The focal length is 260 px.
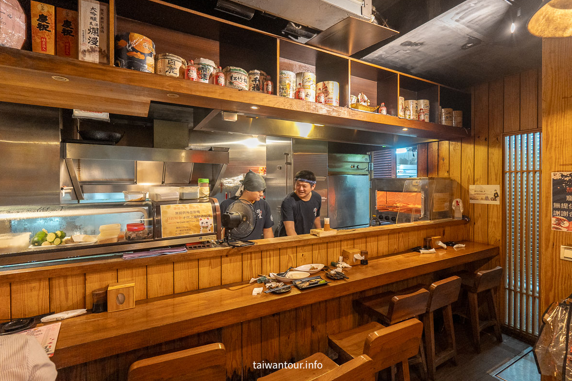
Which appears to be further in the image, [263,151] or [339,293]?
[263,151]

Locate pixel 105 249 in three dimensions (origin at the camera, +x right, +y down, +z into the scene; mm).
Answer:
(-1192, 390, 1729)

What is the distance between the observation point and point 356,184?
4.73 metres

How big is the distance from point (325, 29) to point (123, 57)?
1485 mm

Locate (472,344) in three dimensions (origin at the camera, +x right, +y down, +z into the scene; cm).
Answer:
(207, 171, 288)

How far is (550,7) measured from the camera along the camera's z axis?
4.53 feet

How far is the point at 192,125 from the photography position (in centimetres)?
358

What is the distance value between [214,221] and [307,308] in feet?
3.49

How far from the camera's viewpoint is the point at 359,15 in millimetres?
1901

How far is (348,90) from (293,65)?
1.94 feet

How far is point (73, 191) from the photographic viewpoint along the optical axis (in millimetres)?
3035

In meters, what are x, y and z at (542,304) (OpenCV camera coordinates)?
(2.01, 0.89, 2.03)

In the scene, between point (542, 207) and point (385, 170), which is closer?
point (542, 207)

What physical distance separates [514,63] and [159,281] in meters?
4.11

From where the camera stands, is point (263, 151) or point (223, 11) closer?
point (223, 11)

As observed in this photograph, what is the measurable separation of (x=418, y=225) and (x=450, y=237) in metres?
0.78

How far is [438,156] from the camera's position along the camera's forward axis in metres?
3.95

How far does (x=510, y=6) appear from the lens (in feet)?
6.30

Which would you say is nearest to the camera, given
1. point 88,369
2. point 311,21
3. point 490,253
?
point 88,369

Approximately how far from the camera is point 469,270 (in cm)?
343

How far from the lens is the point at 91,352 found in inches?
51.2

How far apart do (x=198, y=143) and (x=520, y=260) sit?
14.7 ft

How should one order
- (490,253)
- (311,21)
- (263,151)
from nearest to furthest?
(311,21)
(490,253)
(263,151)
